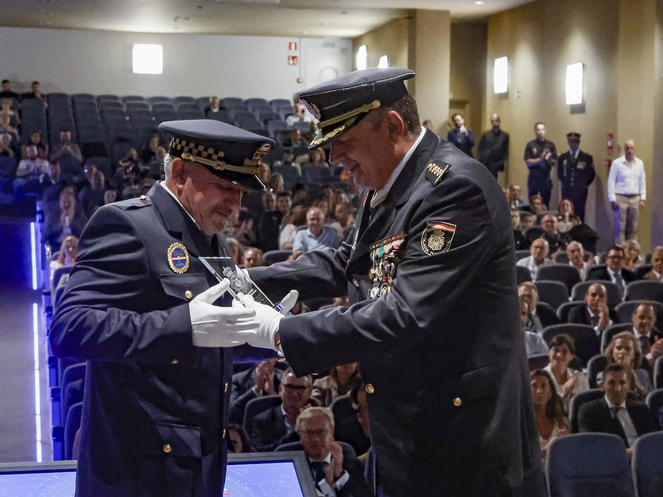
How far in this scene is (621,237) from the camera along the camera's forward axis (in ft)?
38.3

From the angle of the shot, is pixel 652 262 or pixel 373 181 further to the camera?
pixel 652 262

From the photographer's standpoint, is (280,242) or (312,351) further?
(280,242)

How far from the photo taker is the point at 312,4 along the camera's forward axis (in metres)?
14.5

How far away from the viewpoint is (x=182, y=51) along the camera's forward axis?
19.3 metres

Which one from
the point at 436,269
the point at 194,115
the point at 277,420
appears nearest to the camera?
the point at 436,269

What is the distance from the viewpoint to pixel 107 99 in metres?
17.1

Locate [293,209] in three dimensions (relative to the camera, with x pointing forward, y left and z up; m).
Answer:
(9.08, 0.38, 0.39)

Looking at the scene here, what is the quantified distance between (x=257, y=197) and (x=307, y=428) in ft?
18.0

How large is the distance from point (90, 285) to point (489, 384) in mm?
874

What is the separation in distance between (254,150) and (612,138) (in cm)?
1093

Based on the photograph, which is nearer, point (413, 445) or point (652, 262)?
point (413, 445)

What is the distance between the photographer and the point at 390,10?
14.8 m

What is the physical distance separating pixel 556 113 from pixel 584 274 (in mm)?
5630

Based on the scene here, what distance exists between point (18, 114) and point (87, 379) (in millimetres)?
13808

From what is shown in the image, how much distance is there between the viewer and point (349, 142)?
2.00 meters

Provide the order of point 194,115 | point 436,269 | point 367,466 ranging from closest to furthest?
1. point 436,269
2. point 367,466
3. point 194,115

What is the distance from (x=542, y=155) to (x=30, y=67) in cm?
1089

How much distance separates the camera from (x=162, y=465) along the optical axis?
2.01 meters

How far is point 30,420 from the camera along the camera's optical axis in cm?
567

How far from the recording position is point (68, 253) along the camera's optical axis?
6.89 m

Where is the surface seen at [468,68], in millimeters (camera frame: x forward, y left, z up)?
(16647, -2496, 3291)

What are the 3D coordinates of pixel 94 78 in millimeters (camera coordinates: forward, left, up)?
(18791, 4919, 3516)
